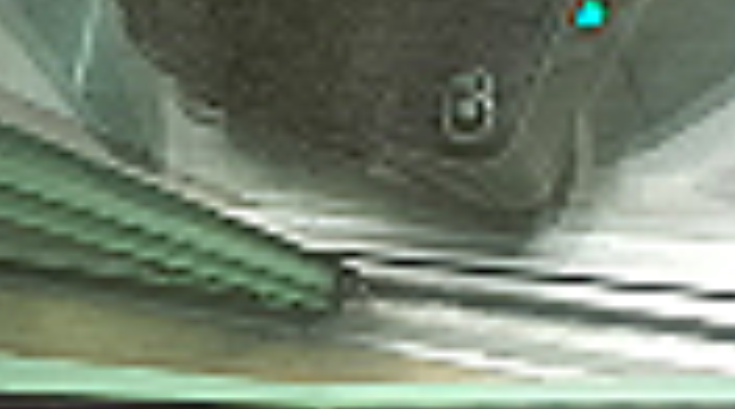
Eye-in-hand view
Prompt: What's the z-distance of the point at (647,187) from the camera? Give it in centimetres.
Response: 103.4

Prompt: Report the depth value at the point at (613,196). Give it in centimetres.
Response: 103.7

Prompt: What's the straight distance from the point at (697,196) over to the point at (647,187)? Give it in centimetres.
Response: 6.0

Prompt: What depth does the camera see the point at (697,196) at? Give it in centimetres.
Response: 102.2

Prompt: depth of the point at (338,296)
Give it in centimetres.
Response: 110.6

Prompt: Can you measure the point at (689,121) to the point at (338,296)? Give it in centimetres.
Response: 52.2

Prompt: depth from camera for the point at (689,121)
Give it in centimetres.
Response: 103.0

